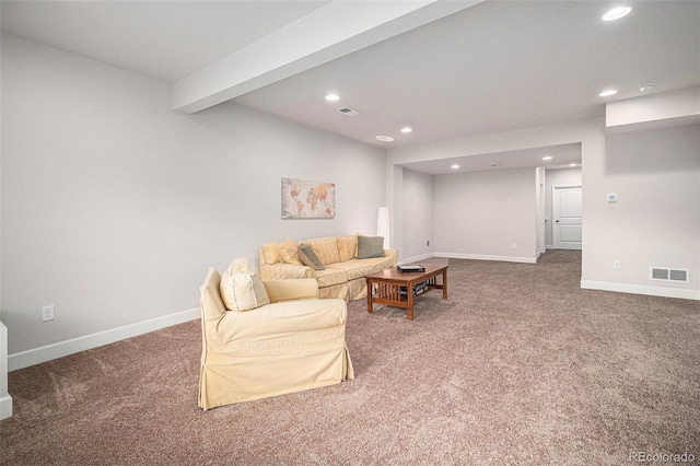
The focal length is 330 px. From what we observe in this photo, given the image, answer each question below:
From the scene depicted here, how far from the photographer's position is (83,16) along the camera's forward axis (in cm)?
245

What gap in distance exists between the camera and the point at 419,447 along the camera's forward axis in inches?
66.3

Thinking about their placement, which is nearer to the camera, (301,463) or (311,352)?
(301,463)

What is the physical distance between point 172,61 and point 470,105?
351 cm

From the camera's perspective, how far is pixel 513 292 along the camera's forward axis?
5004 millimetres

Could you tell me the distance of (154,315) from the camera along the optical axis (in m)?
3.56

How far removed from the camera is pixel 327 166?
224 inches

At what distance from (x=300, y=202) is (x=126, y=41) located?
2.85 meters

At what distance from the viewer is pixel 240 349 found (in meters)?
2.11

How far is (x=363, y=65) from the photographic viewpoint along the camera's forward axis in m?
3.20

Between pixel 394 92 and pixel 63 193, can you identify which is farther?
pixel 394 92

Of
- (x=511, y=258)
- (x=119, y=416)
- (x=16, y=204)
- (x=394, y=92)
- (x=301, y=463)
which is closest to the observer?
(x=301, y=463)

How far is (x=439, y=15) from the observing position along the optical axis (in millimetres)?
1985

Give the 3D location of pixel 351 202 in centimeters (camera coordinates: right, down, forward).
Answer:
(3, -56, 621)

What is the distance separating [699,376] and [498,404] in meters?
1.61

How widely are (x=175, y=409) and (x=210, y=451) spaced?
21.2 inches

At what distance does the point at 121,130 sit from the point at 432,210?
764cm

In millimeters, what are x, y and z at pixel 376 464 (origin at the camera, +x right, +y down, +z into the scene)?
(127, 1098, 1572)

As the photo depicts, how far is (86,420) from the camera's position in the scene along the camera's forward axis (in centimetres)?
197

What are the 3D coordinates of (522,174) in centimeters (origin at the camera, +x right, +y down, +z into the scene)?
(421, -143, 810)

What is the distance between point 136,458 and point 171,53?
3102mm

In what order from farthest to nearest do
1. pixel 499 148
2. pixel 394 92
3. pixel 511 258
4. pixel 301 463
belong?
pixel 511 258 → pixel 499 148 → pixel 394 92 → pixel 301 463

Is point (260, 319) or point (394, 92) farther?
point (394, 92)
